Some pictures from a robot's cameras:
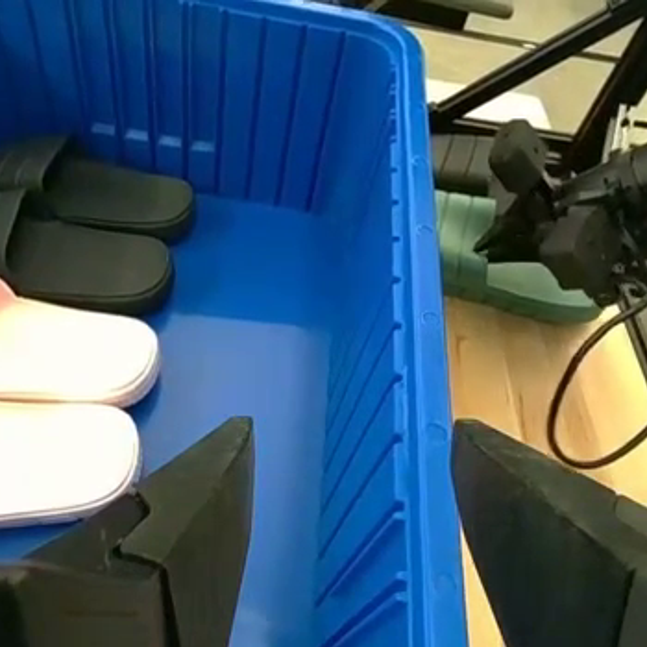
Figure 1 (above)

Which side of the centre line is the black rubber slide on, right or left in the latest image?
Left
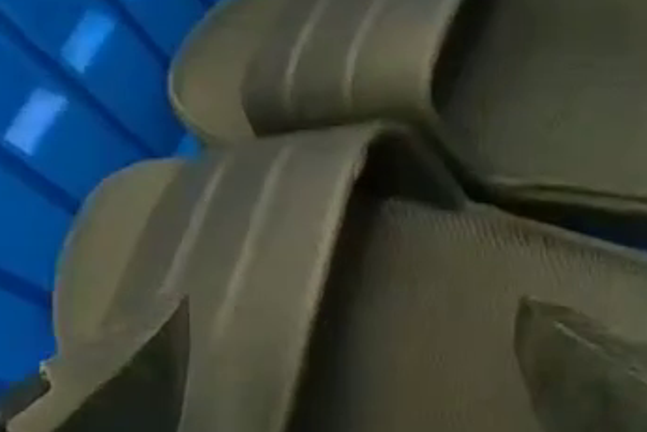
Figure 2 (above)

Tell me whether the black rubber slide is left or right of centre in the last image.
Right
